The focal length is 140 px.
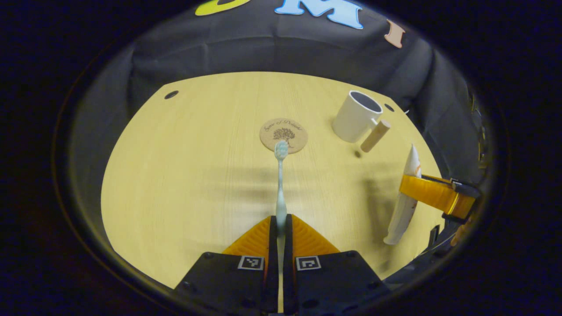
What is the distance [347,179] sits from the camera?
0.241 m

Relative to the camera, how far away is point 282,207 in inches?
5.66

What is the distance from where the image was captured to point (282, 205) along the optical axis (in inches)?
5.70

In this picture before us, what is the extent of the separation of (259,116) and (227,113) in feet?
0.256

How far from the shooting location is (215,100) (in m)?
0.319

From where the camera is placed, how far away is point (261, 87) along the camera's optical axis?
0.373 m

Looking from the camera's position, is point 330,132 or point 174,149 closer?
point 174,149

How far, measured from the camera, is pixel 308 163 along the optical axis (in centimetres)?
24.9

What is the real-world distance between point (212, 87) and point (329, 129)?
39.2 centimetres

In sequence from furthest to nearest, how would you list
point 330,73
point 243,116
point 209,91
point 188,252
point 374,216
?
point 330,73, point 209,91, point 243,116, point 374,216, point 188,252

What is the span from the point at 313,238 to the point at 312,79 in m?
0.584

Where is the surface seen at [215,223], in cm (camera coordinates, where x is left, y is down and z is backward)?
(9.7, 10.1, -17.4)

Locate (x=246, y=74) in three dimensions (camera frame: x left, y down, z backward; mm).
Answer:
(133, -387, -425)

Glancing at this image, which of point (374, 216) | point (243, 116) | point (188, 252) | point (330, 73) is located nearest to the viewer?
point (188, 252)

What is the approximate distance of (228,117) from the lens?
0.934ft

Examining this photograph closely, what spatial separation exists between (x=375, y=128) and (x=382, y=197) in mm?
159

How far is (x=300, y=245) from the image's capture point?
8.9 centimetres

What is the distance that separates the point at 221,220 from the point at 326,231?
161 mm

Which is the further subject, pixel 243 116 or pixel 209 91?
pixel 209 91

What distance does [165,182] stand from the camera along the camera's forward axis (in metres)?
0.190

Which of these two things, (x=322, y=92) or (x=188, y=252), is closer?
(x=188, y=252)

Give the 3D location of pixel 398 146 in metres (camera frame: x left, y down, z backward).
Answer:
(-0.361, -0.060, -0.323)

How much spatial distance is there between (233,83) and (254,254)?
0.503m
